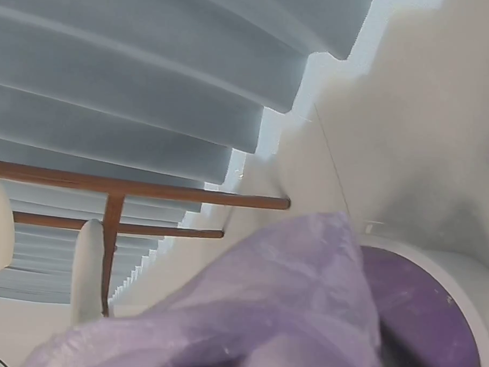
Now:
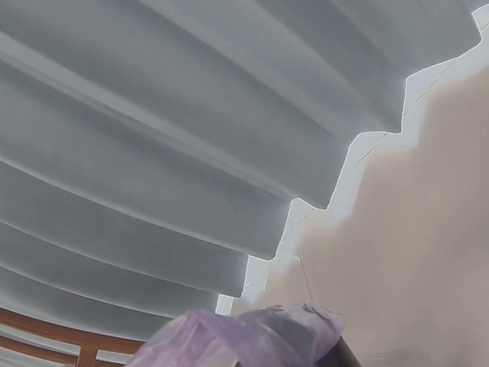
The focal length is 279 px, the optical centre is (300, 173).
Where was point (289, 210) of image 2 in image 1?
[307, 65]
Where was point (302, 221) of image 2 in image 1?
[320, 74]
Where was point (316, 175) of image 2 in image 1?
[339, 26]
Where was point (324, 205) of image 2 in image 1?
[344, 57]
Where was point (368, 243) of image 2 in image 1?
[388, 92]
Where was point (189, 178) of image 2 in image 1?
[212, 24]
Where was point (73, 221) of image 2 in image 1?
[90, 79]
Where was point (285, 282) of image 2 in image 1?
[300, 136]
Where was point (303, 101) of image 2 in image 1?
out of view
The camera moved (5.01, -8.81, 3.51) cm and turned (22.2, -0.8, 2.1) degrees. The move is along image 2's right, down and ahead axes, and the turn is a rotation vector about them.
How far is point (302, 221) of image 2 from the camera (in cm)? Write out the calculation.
Same point in image 1: (320, 74)
Lens distortion: small
Corrected for the turn = (320, 74) rotated by (-22.2, 0.8, -2.1) degrees = (321, 185)
Parallax in y = 185 − 221 = -36 px
Pixels from centre = 185 − 173 = 12 px
Depth = (focal length × move down − pixels from centre × move ahead) / parallax = (279 × (-8.81) − 12 × 3.51) / (-36) = (-2457.99 − 42.12) / (-36) = -2500.11 / (-36) = 69.4 cm
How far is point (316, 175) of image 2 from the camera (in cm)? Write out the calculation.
Same point in image 1: (339, 26)
Lens distortion: too large to triangulate
Depth by eye ≈ 56.8 cm
